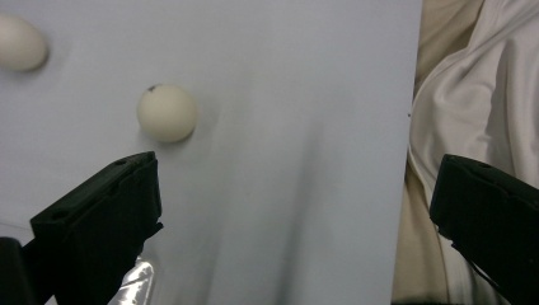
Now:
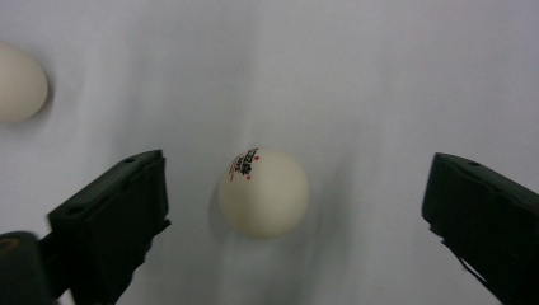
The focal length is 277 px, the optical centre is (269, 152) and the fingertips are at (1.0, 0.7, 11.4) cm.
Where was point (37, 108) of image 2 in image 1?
[35, 62]
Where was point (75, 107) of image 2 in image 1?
[61, 67]
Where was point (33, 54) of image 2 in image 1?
[41, 32]
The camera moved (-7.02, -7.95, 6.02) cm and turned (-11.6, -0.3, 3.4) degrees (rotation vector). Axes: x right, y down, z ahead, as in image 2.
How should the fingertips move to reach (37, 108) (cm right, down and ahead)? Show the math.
Same point in image 1: (35, 62)
Lens distortion: small
With the camera's turn undone = (35, 62) rotated by (11.6, 0.3, -3.4) degrees = (10, 11)
Disparity in y = 11 - 108 = -97 px
Pixels from centre = 11 - 152 = -141 px
Depth = (focal length * move down - pixels from centre * move ahead) / disparity = (277 * (-7.95) - (-141) * 6.02) / (-97) = (-2202.15 - (-848.82)) / (-97) = -1353.33 / (-97) = 14.0 cm
Right of the camera ~ -11.9 cm
Down from the camera ~ -2.2 cm
Offset = (right, down, depth) - fingertips = (-11.9, -2.2, 14.0) - (1.0, 0.7, 11.4) = (-12.9, -2.9, 2.6) cm
Would the fingertips close on that exact spot? no
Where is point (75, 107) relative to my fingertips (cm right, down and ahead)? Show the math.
Same point in image 1: (61, 67)
Lens distortion: small
With the camera's turn undone = (61, 67) rotated by (11.6, 0.3, -3.4) degrees = (39, 15)
Disparity in y = 15 - 107 = -92 px
Pixels from centre = 15 - 152 = -137 px
Depth = (focal length * move down - pixels from centre * move ahead) / disparity = (277 * (-7.95) - (-137) * 6.02) / (-92) = (-2202.15 - (-824.74)) / (-92) = -1377.41 / (-92) = 15.0 cm
Right of the camera = (x - centre x) * depth / focal length = (75 - 269) * 15.0 / 277 = -10.5 cm
Down from the camera = (y - centre y) * depth / focal length = (107 - 152) * 15.0 / 277 = -2.4 cm
Offset = (right, down, depth) - fingertips = (-10.5, -2.4, 15.0) - (1.0, 0.7, 11.4) = (-11.5, -3.1, 3.6) cm
Would the fingertips close on that exact spot? no
